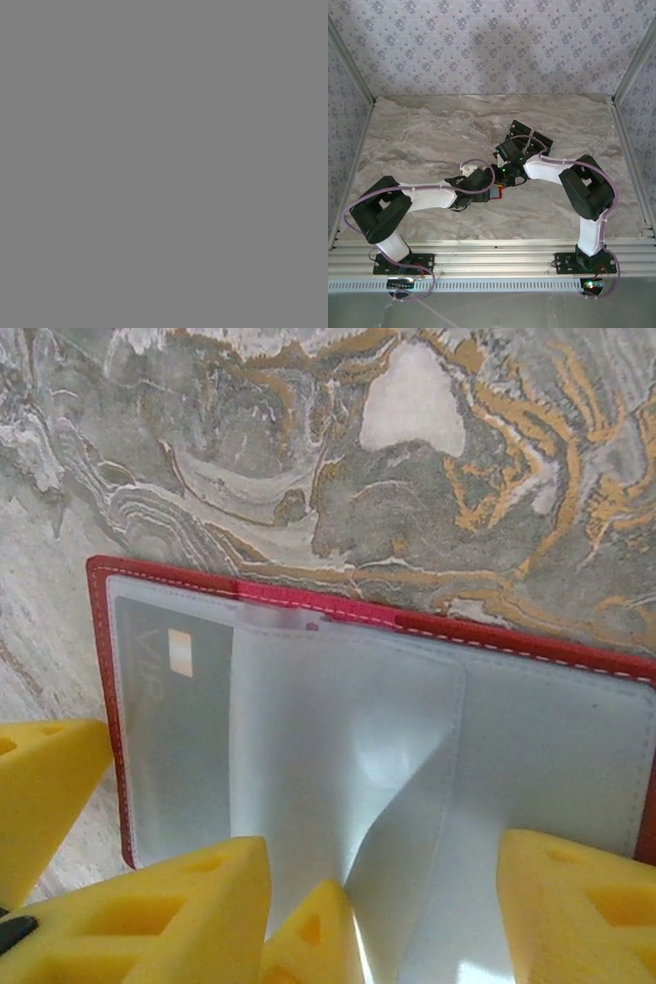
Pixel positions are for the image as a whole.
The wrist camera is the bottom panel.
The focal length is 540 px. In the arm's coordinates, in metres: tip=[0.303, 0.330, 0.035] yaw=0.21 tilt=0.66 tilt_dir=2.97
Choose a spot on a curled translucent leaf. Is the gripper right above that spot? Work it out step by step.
Curled translucent leaf: at (358, 737)
Where the gripper would land: (427, 823)
Offset right in the picture ≈ -0.015 m
Offset up in the picture ≈ 0.015 m
Picture right, in the arm's axes = (cos(yaw), sin(yaw)) = (cos(0.21), sin(0.21)) = (0.978, 0.208)
Picture up, in the arm's axes = (-sin(yaw), cos(yaw)) = (-0.208, 0.978)
Move = offset right × picture right + offset up × picture up = -0.015 × (0.978, 0.208) + 0.015 × (-0.208, 0.978) = (-0.018, 0.012) m
Target = tip + move = (0.303, 0.330) + (-0.018, 0.012) = (0.285, 0.342) m
Length of the move = √((-0.018)² + 0.012²) = 0.022 m
Lined up (within 0.02 m)? 0.022 ≥ 0.02, so no
